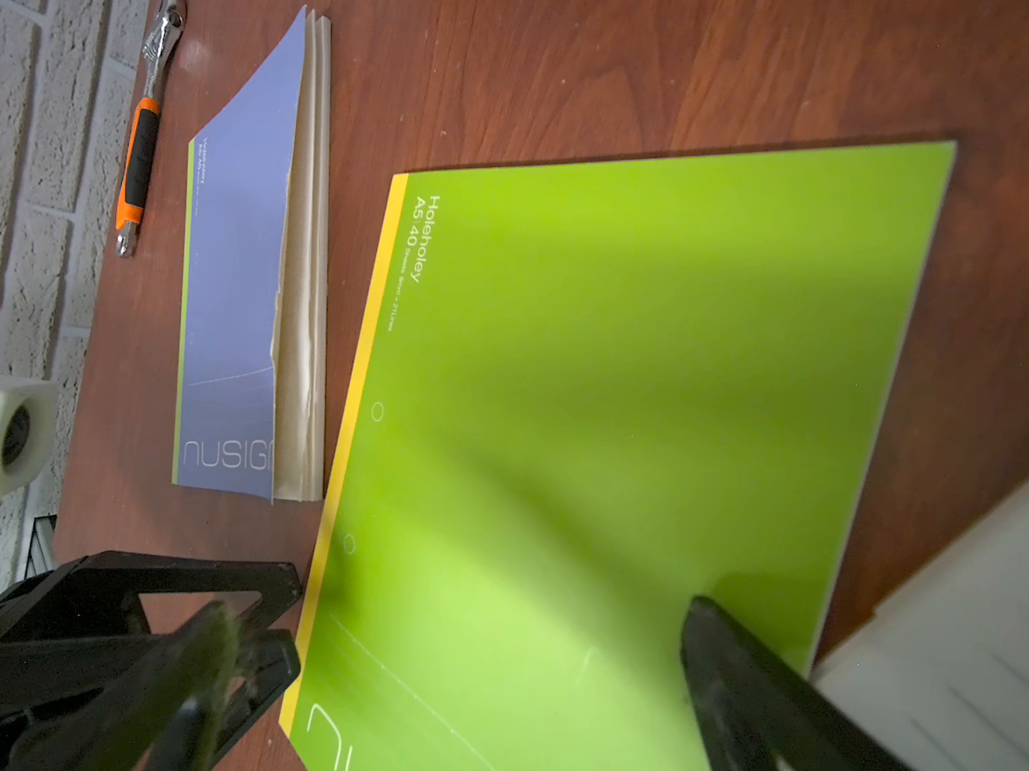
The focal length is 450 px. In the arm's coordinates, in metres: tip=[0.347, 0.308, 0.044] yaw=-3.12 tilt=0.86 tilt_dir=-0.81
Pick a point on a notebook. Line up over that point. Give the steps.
Notebook: pixel (633, 330)
Going straight down, the gripper lands at: (544, 585)
Offset right in the picture ≈ 0.026 m
Offset up in the picture ≈ 0.062 m
Picture right, in the arm's axes = (cos(yaw), sin(yaw)) = (cos(-3.12), sin(-3.12)) = (-1.000, -0.022)
Picture up, in the arm's axes = (-sin(yaw), cos(yaw)) = (0.022, -1.000)
Move = offset right × picture right + offset up × picture up = 0.026 × (-1.000, -0.022) + 0.062 × (0.022, -1.000) = (-0.025, -0.063) m
New position = tip + move = (0.347, 0.308) + (-0.025, -0.063) = (0.322, 0.245) m
Length of the move = √((-0.025)² + (-0.063)²) = 0.068 m
Already lined up (within 0.02 m)? 0.068 ≥ 0.02, so no
